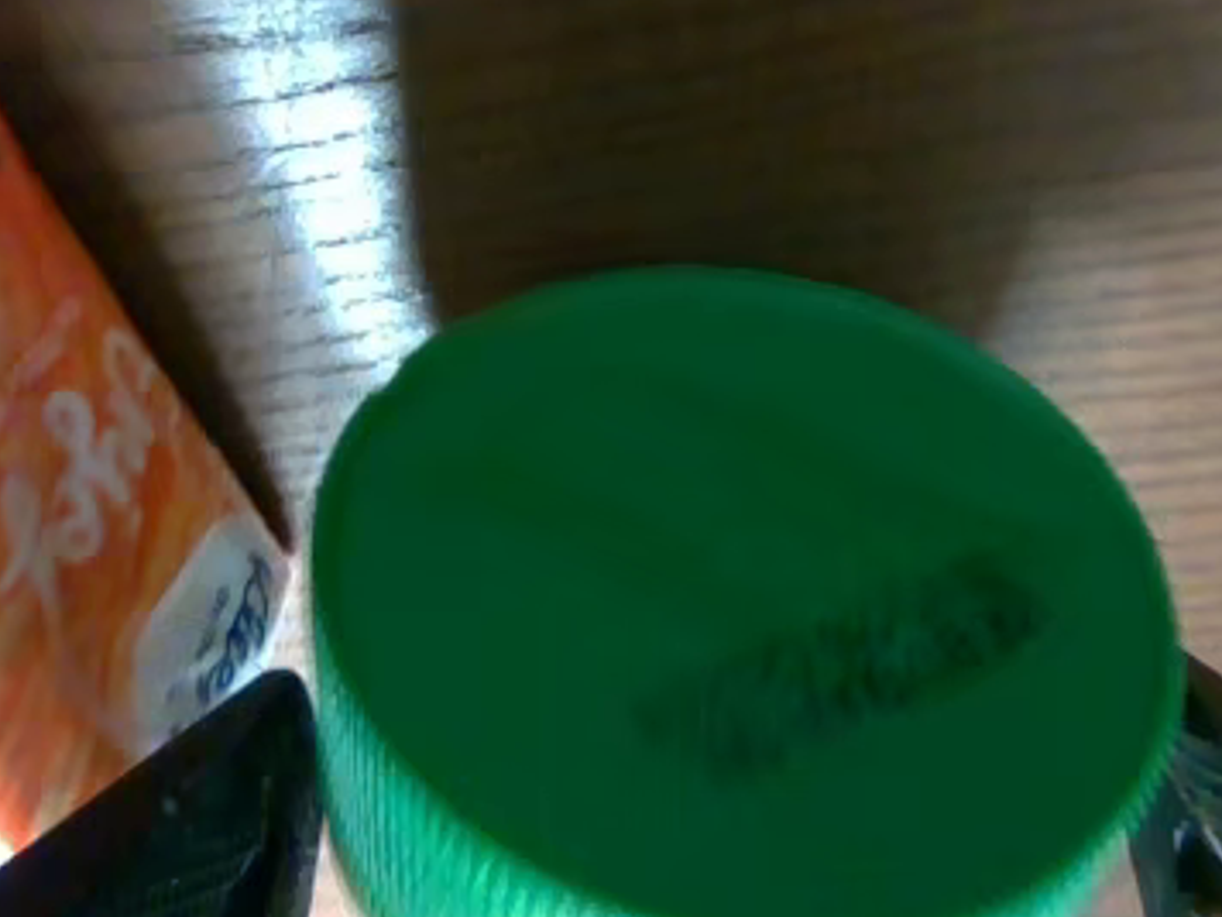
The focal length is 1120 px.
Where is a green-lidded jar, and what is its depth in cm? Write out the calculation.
Position in the image: (750, 647)
Opposite edges: (317, 618), (1172, 618)
Apparent size = 1172 - 317 = 855 px
True size ≈ 5.9 cm
Distance = focal length * true size / apparent size = 1120 * 5.9 / 855 = 7.7 cm
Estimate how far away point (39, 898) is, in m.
0.061
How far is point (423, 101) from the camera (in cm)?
9.9
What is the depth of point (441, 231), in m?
0.107
